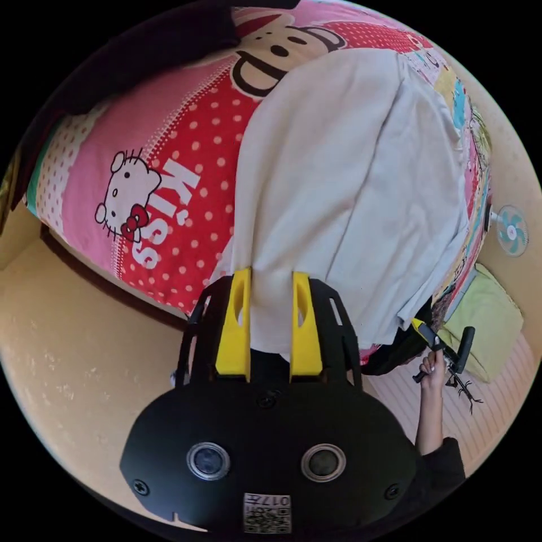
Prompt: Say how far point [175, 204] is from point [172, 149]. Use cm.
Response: 5.1 cm

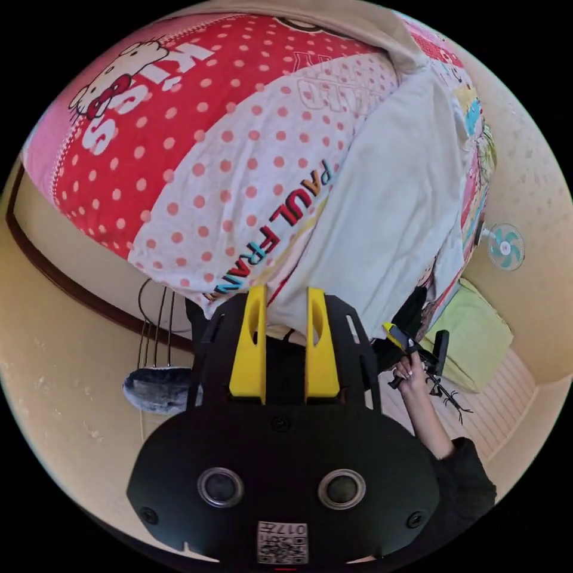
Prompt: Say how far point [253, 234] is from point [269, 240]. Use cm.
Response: 1.5 cm

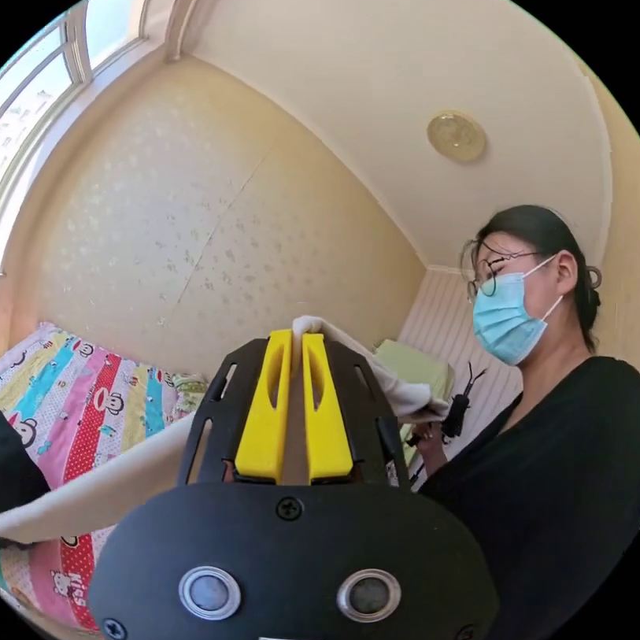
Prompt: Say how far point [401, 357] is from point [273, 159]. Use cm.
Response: 216.9 cm

